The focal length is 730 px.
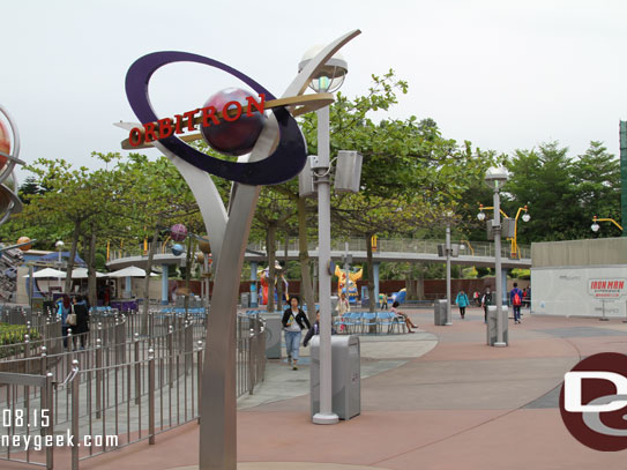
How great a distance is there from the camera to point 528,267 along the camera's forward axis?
191 feet

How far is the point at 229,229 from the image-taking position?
7.17m

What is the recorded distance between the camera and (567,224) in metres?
62.1

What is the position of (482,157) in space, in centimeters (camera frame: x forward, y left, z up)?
(1560, -361, 166)

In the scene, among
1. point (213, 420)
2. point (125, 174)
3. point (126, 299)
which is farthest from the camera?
point (126, 299)

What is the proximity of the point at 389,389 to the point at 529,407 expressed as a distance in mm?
2795

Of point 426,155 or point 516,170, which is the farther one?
point 516,170

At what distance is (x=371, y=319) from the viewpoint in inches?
1047

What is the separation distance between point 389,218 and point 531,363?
17.9 metres

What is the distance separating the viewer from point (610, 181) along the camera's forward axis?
61815 mm

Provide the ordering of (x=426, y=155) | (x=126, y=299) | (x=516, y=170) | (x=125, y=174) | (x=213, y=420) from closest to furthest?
1. (x=213, y=420)
2. (x=426, y=155)
3. (x=125, y=174)
4. (x=126, y=299)
5. (x=516, y=170)

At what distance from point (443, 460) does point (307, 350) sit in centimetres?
1299

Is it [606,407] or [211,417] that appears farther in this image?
[606,407]

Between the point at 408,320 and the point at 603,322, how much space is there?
29.3ft

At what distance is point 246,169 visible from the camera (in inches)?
278

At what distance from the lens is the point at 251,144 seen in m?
7.12

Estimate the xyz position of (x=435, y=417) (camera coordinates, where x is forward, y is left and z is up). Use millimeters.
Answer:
(9715, -1634, -2435)

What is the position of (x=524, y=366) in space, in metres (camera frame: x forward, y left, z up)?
(15.01, -4.36, -2.71)

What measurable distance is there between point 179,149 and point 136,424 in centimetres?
411

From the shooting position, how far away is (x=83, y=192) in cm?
3049

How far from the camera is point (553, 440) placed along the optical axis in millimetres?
8103

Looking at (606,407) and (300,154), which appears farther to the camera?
(606,407)

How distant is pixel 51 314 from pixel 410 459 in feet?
56.1
